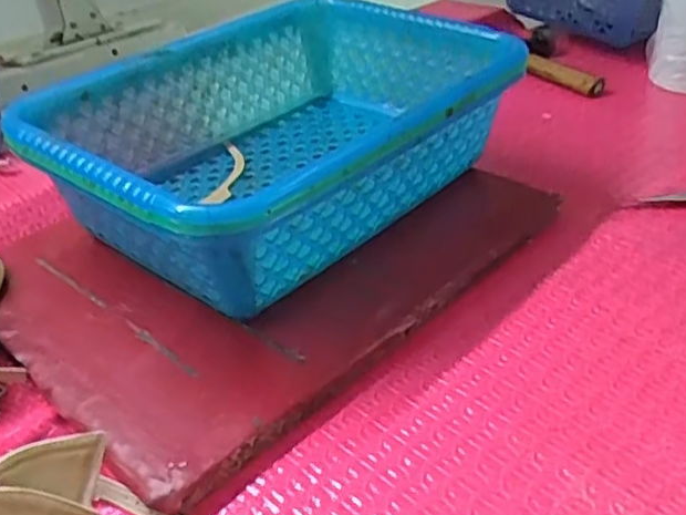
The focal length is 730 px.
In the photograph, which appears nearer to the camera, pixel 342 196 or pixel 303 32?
pixel 342 196

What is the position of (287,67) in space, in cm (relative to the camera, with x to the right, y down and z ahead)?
(-5.7, -19.3, 74.1)

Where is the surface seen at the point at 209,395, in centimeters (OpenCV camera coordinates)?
(-8.0, 8.3, 43.8)

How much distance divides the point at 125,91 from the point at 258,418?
1.078ft

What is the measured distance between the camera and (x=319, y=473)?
411 millimetres

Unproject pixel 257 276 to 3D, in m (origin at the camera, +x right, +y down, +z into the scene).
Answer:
(-0.055, 0.012, 0.468)

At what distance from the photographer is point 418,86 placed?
694mm

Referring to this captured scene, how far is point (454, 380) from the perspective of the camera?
46.5cm

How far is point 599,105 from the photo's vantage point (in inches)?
31.46

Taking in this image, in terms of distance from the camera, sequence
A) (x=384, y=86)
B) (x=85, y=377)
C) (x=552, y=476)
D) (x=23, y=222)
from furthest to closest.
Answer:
(x=384, y=86) → (x=23, y=222) → (x=85, y=377) → (x=552, y=476)

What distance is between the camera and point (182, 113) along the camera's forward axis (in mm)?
665

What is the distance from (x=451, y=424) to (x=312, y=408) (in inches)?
3.32

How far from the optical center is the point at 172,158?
25.86 inches

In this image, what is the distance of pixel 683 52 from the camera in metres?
0.782

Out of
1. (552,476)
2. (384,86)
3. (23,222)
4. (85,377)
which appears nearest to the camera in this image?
(552,476)

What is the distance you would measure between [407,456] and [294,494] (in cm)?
6.7

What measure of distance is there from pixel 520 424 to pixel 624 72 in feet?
1.876

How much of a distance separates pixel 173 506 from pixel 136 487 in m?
0.026

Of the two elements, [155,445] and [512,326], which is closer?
[155,445]

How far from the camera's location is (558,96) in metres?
0.822

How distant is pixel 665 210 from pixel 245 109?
395mm

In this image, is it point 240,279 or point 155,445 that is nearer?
point 155,445

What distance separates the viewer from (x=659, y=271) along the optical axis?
0.540 m
